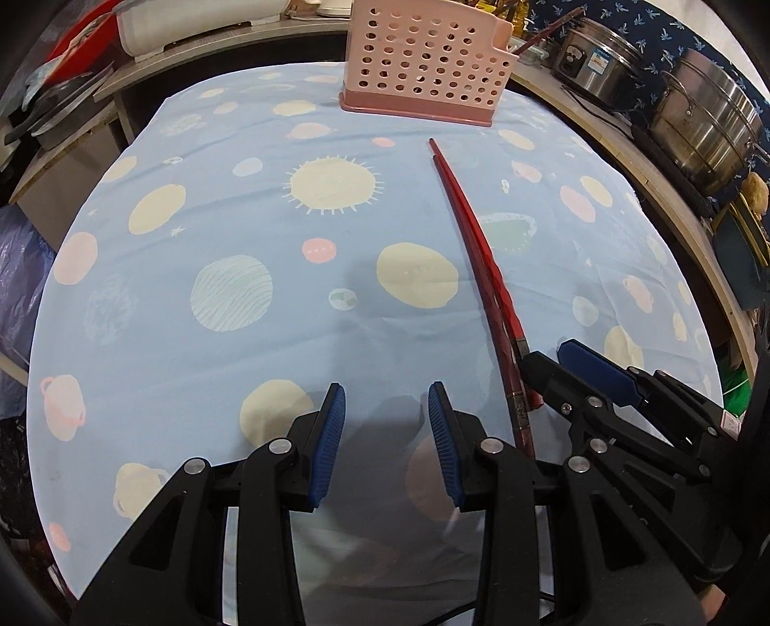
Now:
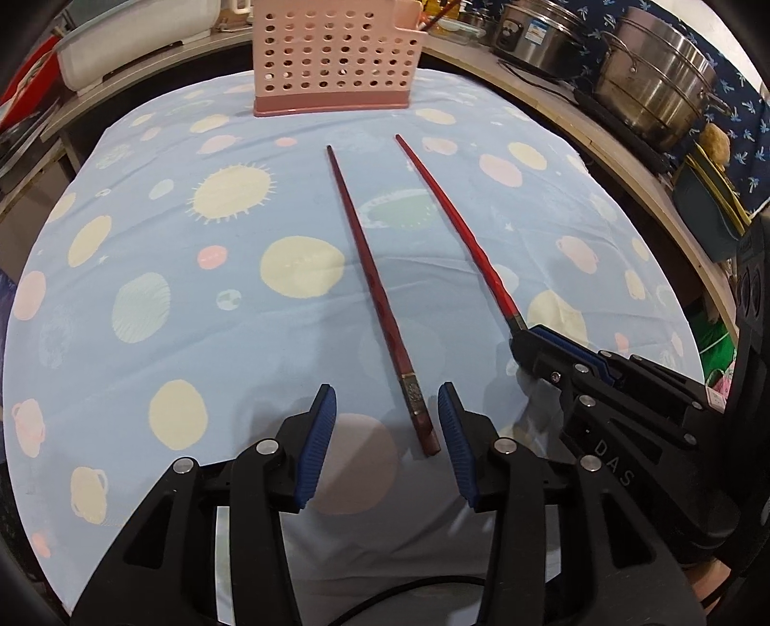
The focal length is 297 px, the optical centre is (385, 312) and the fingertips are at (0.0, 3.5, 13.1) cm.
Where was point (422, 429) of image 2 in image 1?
[525, 445]
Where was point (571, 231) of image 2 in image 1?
[634, 271]
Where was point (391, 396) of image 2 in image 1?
[499, 412]
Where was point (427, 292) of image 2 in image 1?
[529, 316]
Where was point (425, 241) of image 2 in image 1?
[524, 266]
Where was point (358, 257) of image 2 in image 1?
[474, 274]
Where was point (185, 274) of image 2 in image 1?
[287, 264]
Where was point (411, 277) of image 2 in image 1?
[517, 300]
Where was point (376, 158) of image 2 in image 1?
[475, 175]
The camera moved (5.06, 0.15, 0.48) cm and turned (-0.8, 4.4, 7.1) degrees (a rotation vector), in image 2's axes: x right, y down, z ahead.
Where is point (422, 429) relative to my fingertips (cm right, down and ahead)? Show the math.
Same point in image 1: (525, 445)
Lens distortion: too large to triangulate
Estimated depth ≈ 12.7 cm
Right of the camera ≈ 1.7 cm
Down from the camera ≈ 5.3 cm
From the fingertips = (right, down, depth) - fingertips = (1.7, 5.3, 12.7) - (0.0, 3.5, 13.1) = (1.7, 1.8, -0.4) cm
Between the fingers? maybe
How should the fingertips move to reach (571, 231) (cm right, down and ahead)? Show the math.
Same point in image 1: (634, 271)
Lens distortion: too large to triangulate
Estimated depth ≈ 22.9 cm
Right of the camera ≈ 17.3 cm
Down from the camera ≈ -7.5 cm
From the fingertips = (right, down, depth) - fingertips = (17.3, -7.5, 22.9) - (0.0, 3.5, 13.1) = (17.3, -11.0, 9.8) cm
Between the fingers? no
